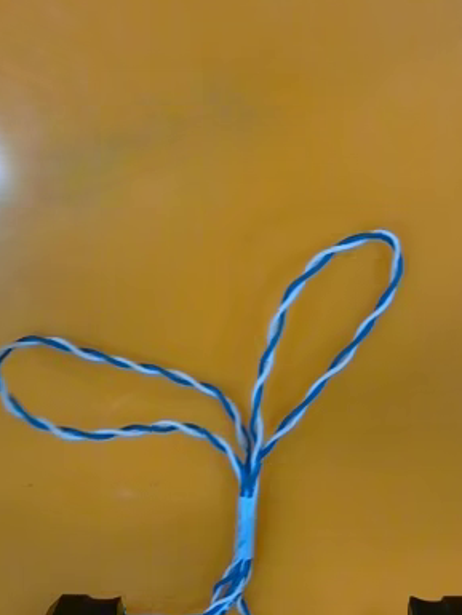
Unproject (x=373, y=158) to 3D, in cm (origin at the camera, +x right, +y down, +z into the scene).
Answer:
(3.1, -3.2, 13.4)

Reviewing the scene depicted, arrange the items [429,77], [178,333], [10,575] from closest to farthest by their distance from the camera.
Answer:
1. [429,77]
2. [178,333]
3. [10,575]

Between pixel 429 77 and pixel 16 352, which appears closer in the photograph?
pixel 429 77

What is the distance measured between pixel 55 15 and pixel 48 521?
123 millimetres

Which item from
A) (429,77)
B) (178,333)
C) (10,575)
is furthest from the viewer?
(10,575)

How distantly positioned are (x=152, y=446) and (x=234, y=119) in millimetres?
82

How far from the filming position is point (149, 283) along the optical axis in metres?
0.15

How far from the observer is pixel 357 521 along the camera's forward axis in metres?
0.16

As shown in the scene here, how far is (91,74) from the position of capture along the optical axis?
0.13 metres

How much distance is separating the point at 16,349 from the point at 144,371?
0.103 feet

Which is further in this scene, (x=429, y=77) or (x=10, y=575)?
(x=10, y=575)

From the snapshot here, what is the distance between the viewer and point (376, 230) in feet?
0.45

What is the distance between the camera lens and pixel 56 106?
13.6 centimetres

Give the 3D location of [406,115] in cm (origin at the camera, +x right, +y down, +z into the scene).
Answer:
(3.7, -4.0, 13.1)

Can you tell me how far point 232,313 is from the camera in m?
0.15

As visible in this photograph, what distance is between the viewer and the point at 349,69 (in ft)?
0.42

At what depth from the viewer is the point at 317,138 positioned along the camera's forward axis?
5.27 inches

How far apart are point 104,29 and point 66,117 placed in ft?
0.07

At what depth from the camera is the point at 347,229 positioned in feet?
0.46

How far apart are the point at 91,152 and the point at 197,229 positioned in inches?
1.10

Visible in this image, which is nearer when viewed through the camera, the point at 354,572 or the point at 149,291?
the point at 149,291

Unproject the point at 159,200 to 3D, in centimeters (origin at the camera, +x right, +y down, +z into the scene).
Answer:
(-1.6, -2.4, 14.0)

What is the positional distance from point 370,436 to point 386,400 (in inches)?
0.42
